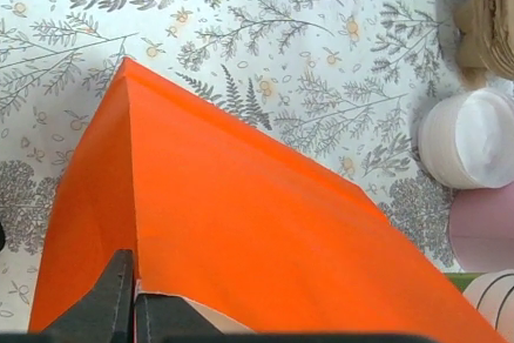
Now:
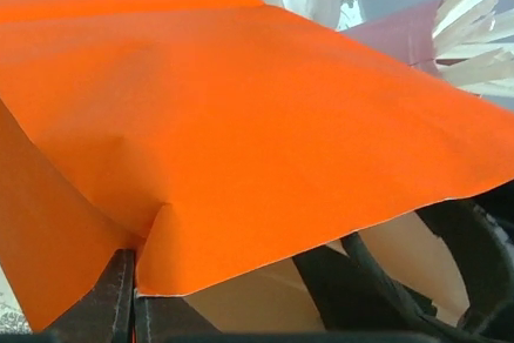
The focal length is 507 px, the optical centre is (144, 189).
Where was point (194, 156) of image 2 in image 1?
out of view
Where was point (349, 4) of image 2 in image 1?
out of view
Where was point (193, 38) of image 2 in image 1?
[334, 246]
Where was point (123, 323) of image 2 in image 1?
on the gripper
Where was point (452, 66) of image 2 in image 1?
out of view
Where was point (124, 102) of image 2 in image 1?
out of view
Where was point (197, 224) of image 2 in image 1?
out of view
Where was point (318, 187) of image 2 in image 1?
out of view
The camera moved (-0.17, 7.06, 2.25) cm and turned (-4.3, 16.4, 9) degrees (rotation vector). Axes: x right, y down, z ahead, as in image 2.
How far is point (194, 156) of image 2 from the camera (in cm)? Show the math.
Same point in image 1: out of view, so can't triangulate
Estimated depth ≈ 15.0 cm
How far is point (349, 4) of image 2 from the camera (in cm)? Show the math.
Same point in image 1: out of view, so can't triangulate
Estimated depth ≈ 62.9 cm
